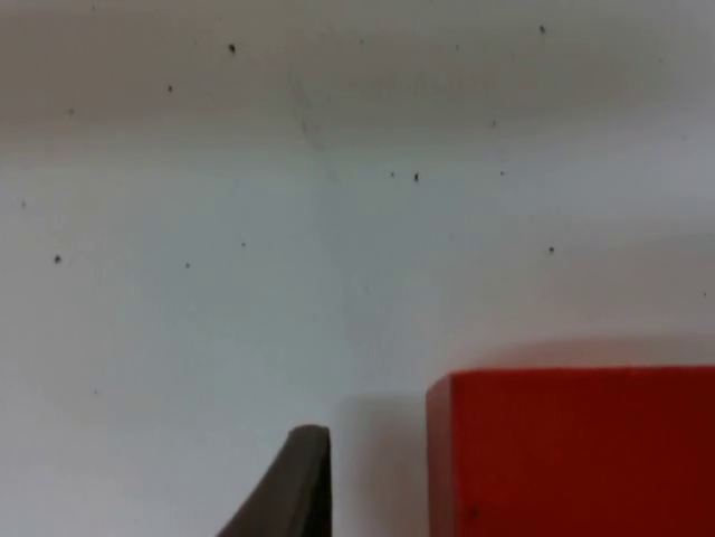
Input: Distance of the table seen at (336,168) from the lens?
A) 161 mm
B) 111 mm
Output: A) 161 mm
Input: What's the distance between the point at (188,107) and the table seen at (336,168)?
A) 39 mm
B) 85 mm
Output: A) 39 mm
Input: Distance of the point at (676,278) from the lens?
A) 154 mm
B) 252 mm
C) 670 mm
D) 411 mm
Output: A) 154 mm
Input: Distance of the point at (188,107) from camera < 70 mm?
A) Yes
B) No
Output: B) No
